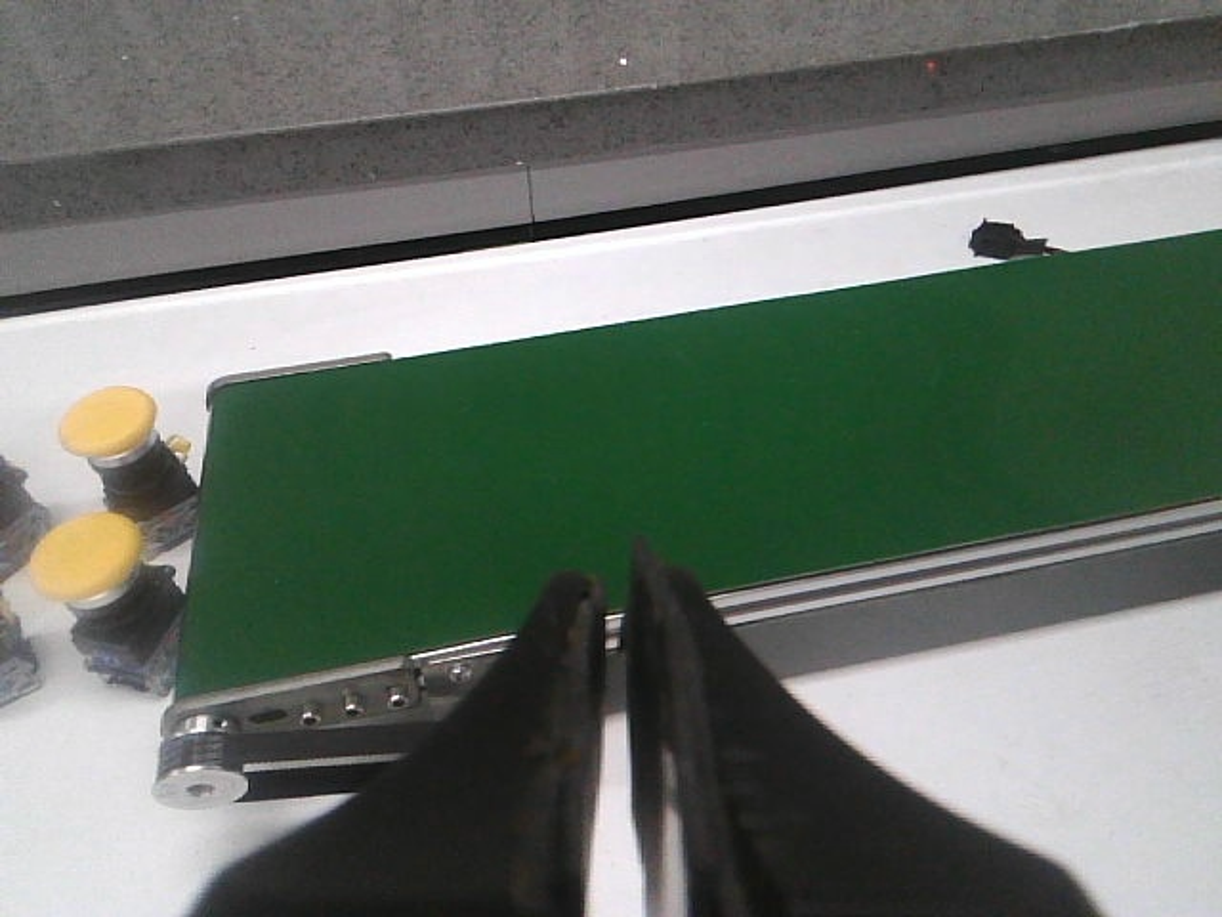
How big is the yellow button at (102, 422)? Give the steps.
True size: about 3.7 cm
Edge pixels: (62, 422), (153, 422)
Size in pixels = 153 - 62 = 91 px
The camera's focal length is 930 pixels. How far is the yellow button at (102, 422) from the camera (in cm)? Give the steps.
Distance = focal length * true size / size in pixels = 930 * 3.7 / 91 = 37.8 cm
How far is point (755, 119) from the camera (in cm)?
56.0
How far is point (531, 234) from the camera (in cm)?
59.5
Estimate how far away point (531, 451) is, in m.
0.378
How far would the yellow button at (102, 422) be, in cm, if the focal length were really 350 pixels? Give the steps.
Distance = focal length * true size / size in pixels = 350 * 3.7 / 91 = 14.2 cm
